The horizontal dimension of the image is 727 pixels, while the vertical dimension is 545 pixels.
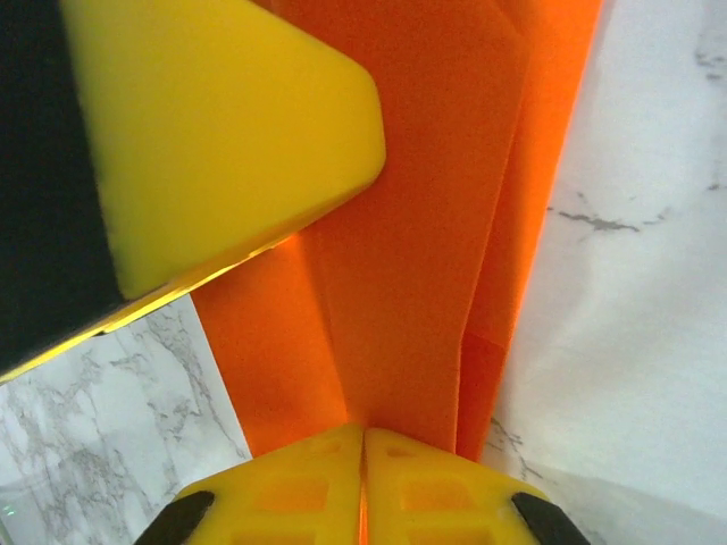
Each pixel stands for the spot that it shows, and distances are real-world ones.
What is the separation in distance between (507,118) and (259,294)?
65 mm

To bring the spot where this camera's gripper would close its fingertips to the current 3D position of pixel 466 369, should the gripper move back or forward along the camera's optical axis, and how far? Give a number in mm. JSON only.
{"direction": "back", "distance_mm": 17}

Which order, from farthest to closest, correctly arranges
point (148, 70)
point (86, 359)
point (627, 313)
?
1. point (86, 359)
2. point (627, 313)
3. point (148, 70)

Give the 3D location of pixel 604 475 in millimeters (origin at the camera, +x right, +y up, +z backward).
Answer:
(37, -30, -68)

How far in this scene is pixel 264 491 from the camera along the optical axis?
0.067 meters

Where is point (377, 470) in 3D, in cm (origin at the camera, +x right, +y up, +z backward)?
(0.2, -3.1, -7.1)

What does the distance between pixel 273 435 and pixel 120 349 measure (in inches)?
3.51

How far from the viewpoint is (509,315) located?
0.238 ft

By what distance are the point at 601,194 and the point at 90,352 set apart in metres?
0.192

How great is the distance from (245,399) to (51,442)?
18.0 centimetres

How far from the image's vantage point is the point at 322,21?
0.081 metres

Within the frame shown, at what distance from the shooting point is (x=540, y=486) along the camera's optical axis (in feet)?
0.243

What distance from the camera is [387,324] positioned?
0.269 ft

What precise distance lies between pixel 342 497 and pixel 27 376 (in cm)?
24.5

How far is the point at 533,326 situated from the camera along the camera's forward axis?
0.072m

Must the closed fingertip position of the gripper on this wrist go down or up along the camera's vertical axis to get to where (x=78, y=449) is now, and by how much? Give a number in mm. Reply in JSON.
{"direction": "down", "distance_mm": 43}

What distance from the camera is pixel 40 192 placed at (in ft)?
0.136

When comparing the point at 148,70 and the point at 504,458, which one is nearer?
the point at 148,70

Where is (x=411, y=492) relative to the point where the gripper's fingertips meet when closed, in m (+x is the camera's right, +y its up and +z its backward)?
(0.007, 0.003, 0.025)

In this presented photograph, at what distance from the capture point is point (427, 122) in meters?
0.072

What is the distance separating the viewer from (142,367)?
15.4 cm

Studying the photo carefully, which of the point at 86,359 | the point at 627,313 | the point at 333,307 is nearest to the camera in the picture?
the point at 627,313

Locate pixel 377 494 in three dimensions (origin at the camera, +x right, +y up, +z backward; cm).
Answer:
(0.2, -3.1, -6.4)

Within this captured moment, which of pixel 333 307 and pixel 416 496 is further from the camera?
pixel 333 307

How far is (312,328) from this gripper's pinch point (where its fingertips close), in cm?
2.8

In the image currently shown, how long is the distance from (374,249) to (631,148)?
42 mm

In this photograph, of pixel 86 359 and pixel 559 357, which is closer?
pixel 559 357
